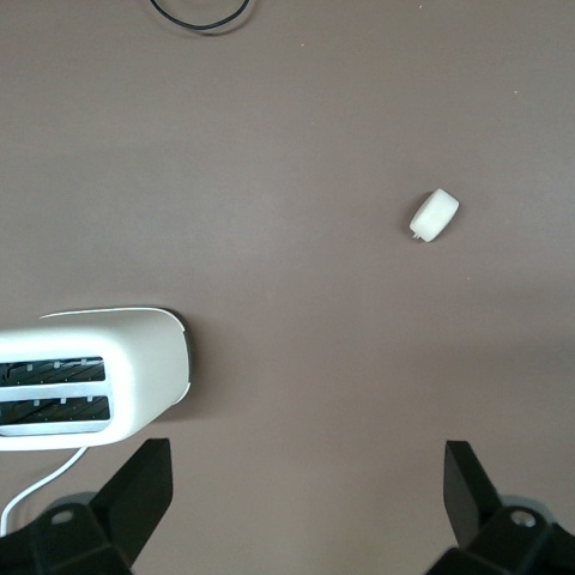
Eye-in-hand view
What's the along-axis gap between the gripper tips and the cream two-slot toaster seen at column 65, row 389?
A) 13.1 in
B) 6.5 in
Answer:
A
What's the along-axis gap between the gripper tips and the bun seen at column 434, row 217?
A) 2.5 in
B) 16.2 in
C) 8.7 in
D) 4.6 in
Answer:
B
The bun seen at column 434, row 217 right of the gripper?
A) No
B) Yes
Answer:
B
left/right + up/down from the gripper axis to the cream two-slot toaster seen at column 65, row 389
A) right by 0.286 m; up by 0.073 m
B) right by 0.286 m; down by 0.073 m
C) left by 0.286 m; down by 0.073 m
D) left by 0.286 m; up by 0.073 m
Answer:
C
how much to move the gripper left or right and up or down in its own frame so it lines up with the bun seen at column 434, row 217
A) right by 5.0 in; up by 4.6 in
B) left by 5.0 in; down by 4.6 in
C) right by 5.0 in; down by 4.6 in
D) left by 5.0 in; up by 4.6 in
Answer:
A
